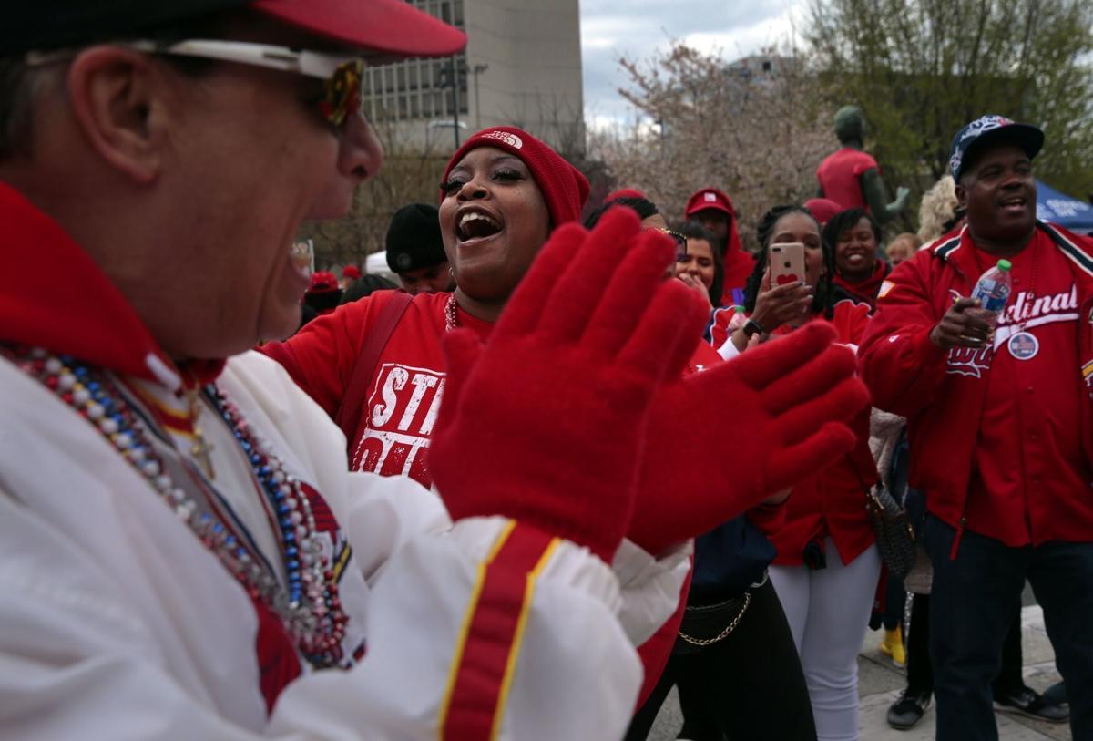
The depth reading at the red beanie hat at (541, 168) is 1.82 m.
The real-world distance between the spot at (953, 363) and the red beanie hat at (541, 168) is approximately 0.76 m.
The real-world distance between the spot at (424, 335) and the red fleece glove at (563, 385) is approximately 0.73 m.
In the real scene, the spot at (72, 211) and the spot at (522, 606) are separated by 0.43 m, point to point.
